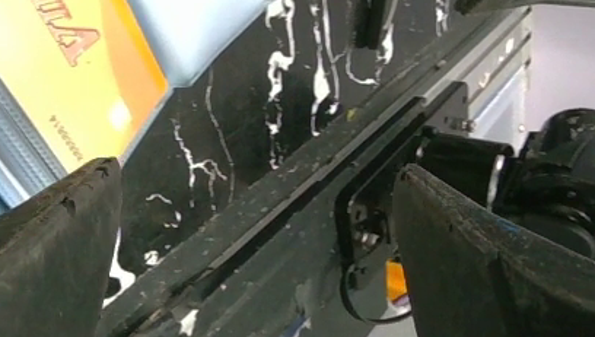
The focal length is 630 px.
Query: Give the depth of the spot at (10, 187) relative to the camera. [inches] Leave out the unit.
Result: 6.9
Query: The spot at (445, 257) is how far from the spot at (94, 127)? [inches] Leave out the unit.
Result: 4.7
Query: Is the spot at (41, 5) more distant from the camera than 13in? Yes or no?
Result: No
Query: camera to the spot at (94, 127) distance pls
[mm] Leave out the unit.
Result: 189
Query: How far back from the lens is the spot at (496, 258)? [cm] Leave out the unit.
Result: 9.2
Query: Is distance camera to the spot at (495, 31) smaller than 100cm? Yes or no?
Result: Yes
